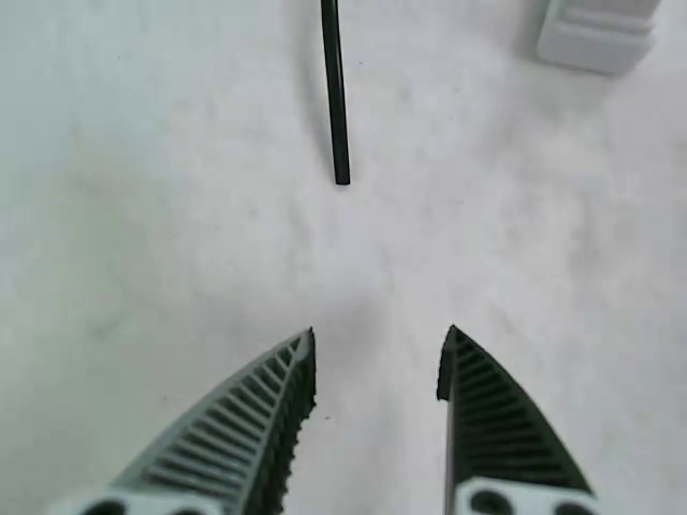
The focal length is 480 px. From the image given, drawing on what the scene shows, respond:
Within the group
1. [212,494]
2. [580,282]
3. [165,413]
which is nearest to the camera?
[212,494]

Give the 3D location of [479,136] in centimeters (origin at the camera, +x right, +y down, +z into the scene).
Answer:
(4.2, -3.8, 15.3)

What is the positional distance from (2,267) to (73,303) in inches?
1.33

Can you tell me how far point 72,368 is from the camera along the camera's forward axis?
0.575 ft

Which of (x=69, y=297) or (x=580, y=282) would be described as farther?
(x=69, y=297)

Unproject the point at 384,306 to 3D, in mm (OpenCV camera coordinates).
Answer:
(13, 16, 156)

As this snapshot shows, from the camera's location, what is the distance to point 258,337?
16.3cm

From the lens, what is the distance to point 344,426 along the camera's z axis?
0.156 meters

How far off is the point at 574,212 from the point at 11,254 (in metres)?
0.198

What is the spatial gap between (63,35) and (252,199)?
0.100m

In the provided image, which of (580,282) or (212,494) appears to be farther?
(580,282)

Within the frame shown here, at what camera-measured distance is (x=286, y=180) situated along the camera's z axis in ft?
0.539

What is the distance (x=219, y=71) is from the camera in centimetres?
17.1

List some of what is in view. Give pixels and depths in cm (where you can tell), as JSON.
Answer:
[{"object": "white block", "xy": [596, 32], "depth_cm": 13.1}, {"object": "cut black cord", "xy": [334, 97]}]

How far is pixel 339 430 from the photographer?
0.156 meters

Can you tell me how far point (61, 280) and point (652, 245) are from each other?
19.7 cm

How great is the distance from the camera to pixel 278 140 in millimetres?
166

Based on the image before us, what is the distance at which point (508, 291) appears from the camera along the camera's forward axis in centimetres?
14.9
